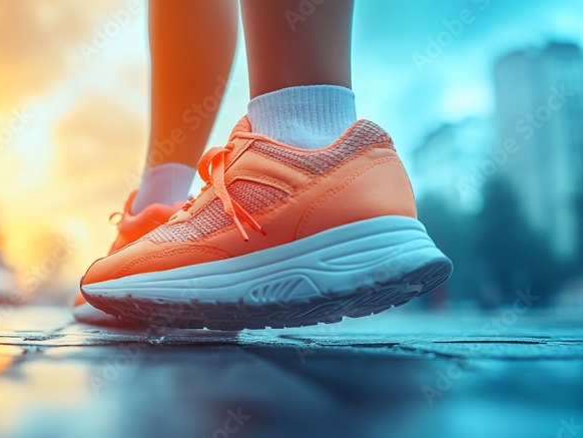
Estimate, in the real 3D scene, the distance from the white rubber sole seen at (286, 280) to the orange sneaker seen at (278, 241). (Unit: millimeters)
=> 34 mm.
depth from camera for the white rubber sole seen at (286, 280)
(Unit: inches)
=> 16.8 in.
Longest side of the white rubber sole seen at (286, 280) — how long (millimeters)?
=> 245 mm.
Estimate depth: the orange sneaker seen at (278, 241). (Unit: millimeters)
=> 447 mm.
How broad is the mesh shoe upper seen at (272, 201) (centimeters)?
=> 9.3 cm.
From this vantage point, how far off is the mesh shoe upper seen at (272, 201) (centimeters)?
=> 45.1 cm.
